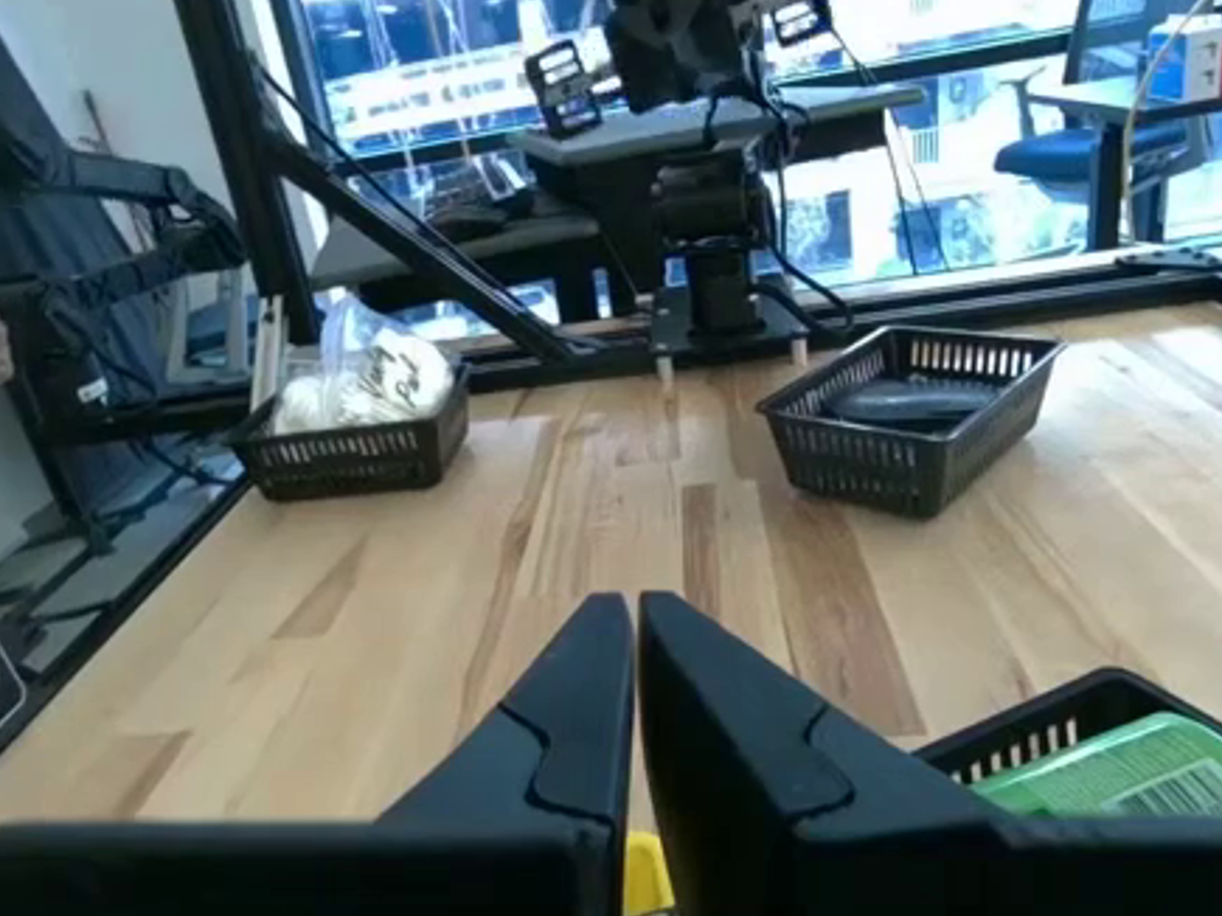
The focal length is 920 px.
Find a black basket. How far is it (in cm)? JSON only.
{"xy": [897, 470], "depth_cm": 45.9}
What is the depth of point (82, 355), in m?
0.834
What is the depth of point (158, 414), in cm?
84.0
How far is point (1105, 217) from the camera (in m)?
2.346
